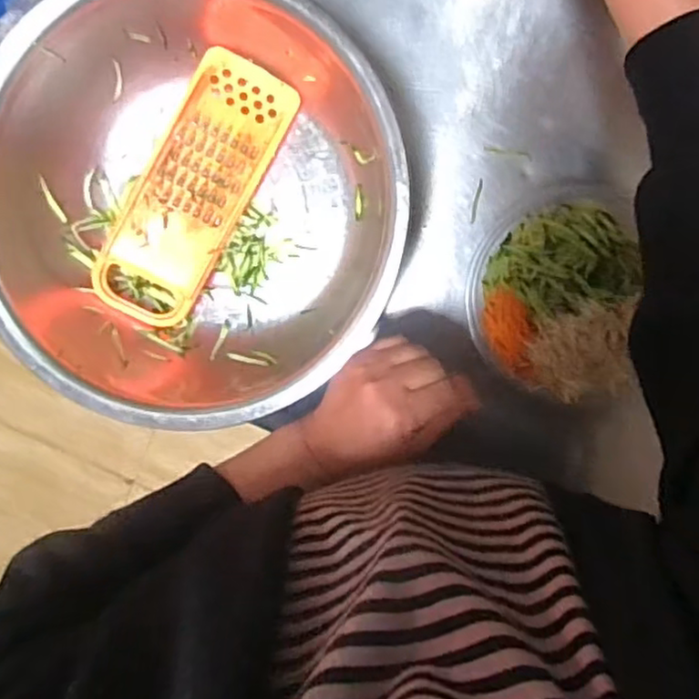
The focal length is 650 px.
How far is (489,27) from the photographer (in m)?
0.53

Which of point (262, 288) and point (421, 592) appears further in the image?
point (262, 288)

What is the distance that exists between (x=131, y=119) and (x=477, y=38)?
1.029 feet

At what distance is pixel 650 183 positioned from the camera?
1.239ft

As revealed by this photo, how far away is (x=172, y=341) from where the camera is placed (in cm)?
59.1

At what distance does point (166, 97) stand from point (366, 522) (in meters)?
0.43

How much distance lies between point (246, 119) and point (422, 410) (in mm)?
297

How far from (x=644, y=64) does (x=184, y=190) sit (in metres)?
0.37

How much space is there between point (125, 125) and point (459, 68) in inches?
11.81

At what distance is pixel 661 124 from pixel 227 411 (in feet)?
1.15

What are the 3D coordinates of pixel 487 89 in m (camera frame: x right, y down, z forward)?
(0.120, -0.226, 0.536)

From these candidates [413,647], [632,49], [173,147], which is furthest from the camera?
[173,147]

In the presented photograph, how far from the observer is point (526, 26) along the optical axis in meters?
0.52

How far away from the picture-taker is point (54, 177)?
21.73 inches

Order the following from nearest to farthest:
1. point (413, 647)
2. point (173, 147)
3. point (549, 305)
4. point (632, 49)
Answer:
point (413, 647), point (632, 49), point (549, 305), point (173, 147)

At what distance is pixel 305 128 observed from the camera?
22.06 inches

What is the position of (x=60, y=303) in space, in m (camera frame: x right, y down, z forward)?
(-0.251, -0.043, 0.584)

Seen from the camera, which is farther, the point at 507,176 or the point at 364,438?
the point at 507,176

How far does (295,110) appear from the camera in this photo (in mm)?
555

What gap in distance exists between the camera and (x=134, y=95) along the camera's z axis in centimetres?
56.5

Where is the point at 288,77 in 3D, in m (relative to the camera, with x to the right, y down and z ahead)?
(-0.052, -0.237, 0.543)

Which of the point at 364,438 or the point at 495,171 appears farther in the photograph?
the point at 495,171

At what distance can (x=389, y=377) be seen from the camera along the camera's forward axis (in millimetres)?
424
